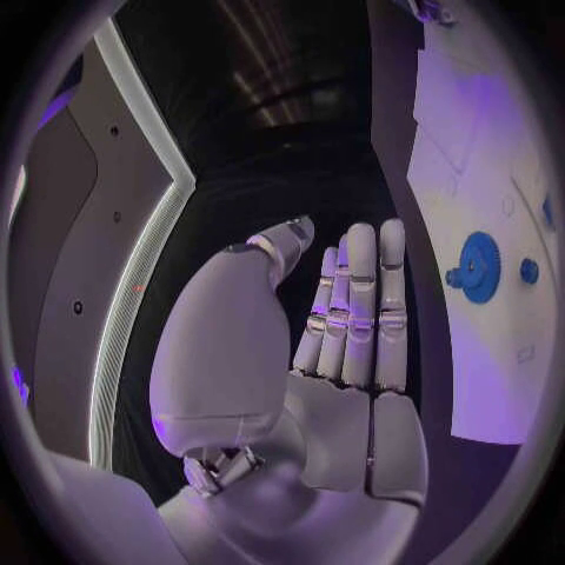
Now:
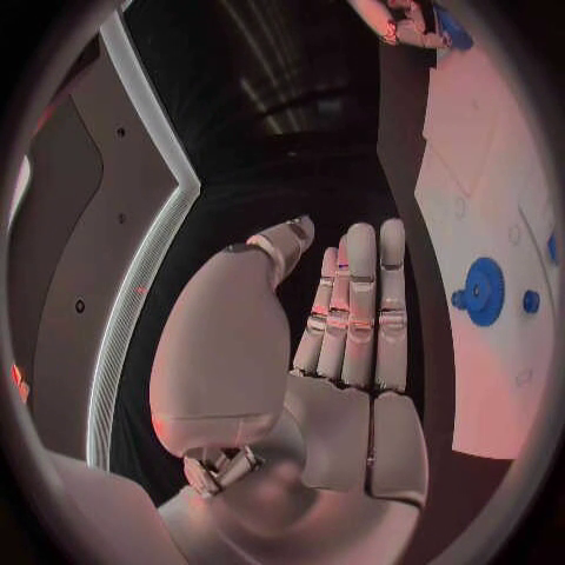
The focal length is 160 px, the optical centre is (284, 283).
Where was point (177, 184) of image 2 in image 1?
[171, 180]
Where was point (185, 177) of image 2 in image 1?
[179, 173]
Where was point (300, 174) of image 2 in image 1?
[295, 165]
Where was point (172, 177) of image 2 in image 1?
[166, 173]
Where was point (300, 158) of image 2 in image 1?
[295, 149]
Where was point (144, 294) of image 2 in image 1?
[141, 292]
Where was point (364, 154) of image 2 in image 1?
[358, 144]
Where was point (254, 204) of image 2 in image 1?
[249, 196]
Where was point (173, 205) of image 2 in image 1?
[168, 201]
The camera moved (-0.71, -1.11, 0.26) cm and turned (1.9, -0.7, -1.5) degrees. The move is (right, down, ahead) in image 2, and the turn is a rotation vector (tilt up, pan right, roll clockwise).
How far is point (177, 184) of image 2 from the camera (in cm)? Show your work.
In image 1: (171, 180)
Lens distortion: too large to triangulate
Depth by eye ≈ 126.7 cm
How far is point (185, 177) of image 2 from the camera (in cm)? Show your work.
In image 1: (179, 173)
Lens distortion: too large to triangulate
Depth by eye ≈ 130.1 cm
